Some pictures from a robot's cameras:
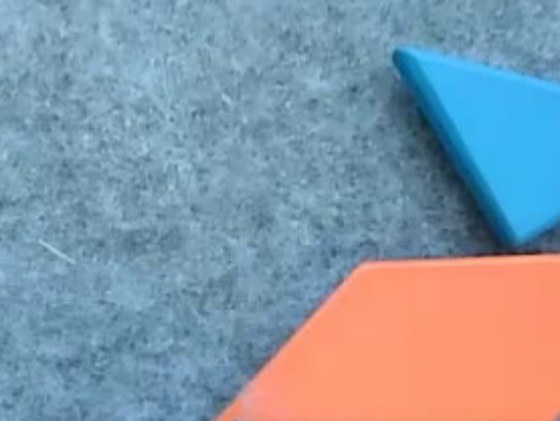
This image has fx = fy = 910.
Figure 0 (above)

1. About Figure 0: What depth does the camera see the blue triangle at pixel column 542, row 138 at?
13.2 centimetres.
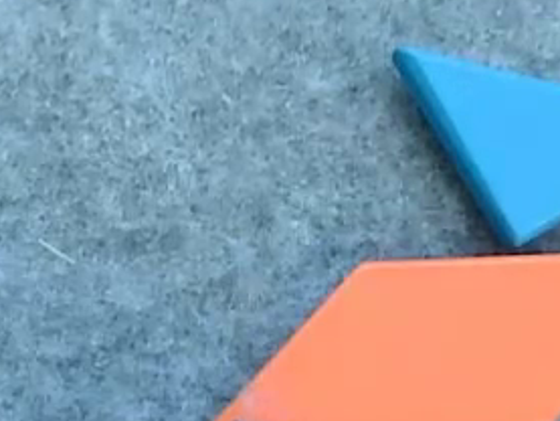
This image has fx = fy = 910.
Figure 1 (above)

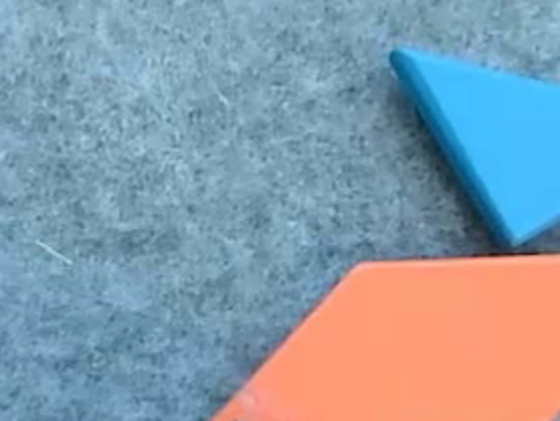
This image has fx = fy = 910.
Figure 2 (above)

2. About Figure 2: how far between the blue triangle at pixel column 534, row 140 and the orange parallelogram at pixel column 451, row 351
3.2 centimetres.
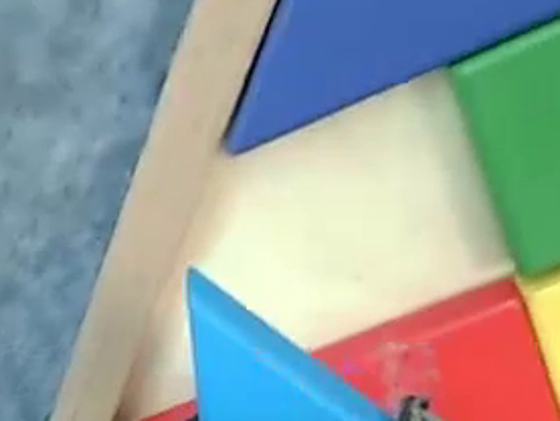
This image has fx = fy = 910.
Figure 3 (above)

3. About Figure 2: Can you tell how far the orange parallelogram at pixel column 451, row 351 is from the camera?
12.5 centimetres.
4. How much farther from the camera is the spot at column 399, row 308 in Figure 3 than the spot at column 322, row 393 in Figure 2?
2.5 centimetres.
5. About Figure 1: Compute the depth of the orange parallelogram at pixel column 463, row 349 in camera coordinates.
12.5 centimetres.
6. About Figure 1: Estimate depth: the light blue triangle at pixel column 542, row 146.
13.2 centimetres.
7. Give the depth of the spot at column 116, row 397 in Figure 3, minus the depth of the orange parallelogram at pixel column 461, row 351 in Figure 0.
2.2 centimetres.
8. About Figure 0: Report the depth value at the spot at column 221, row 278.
13.7 centimetres.
